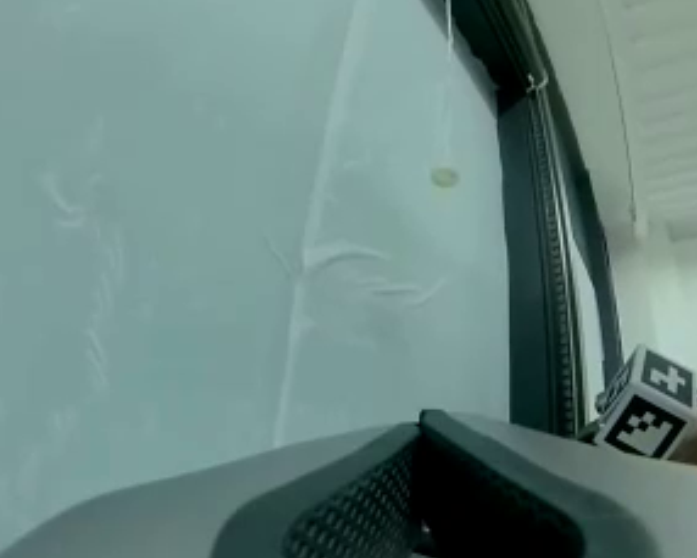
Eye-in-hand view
- I'm trying to figure out if the surface at (398, 159) or the surface at (342, 59) is closer to the camera. Which? Tell me briefly.
- Looks like the surface at (342, 59).
- how far away is the marker cube at pixel (651, 398) from the camera in this shot
Tell me briefly.
- Somewhere near 22.4 cm.
- camera to the surface at (566, 25) distance pls
Answer in a sentence.
- It's 121.0 cm away.
- Which of the surface at (344, 103) and the surface at (198, 81) is the camera farther from? Tell me briefly.
- The surface at (344, 103).
